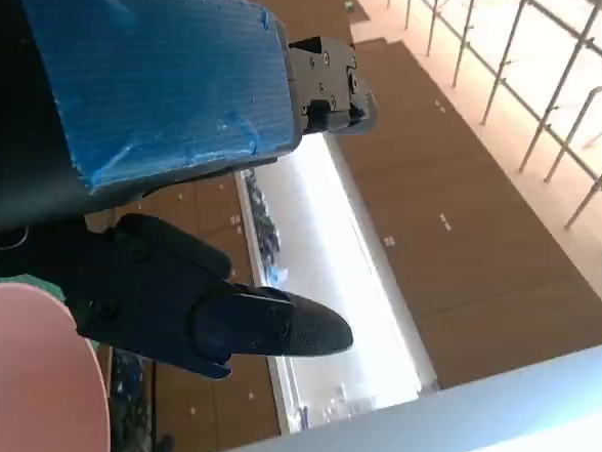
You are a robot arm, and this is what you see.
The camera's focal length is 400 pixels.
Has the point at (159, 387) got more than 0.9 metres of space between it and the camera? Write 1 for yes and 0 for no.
1
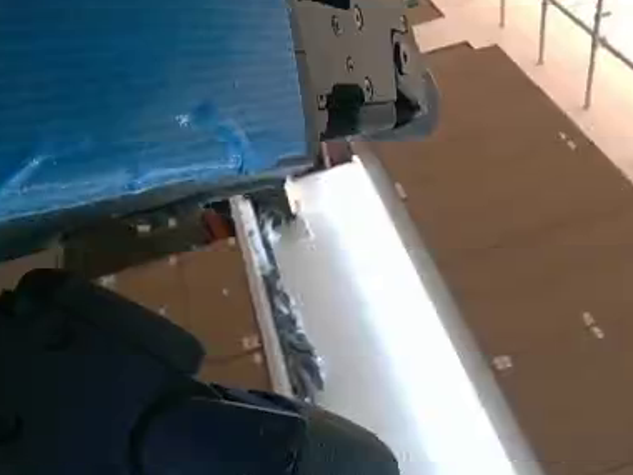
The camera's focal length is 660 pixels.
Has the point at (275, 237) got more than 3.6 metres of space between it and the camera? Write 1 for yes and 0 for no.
0
